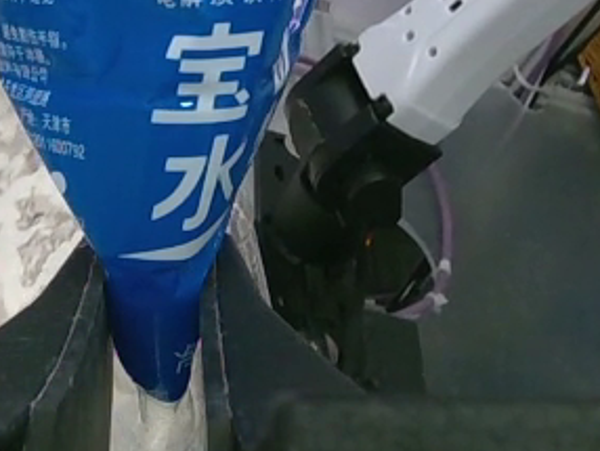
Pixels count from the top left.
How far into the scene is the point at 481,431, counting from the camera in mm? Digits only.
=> 35
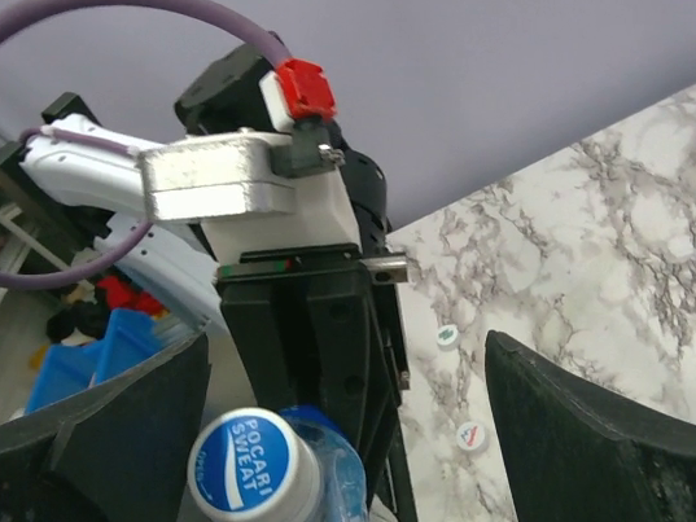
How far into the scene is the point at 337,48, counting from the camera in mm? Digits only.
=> 652
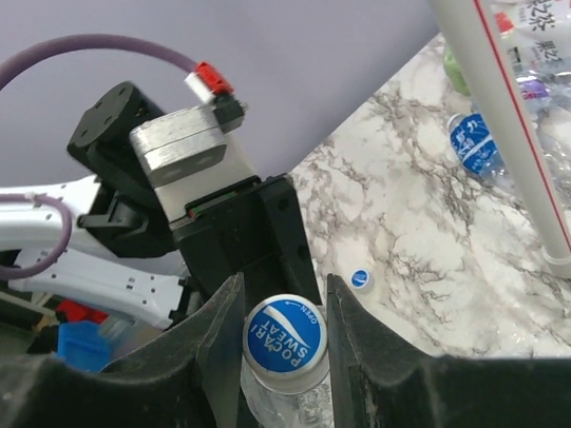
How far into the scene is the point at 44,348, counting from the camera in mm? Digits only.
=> 2459
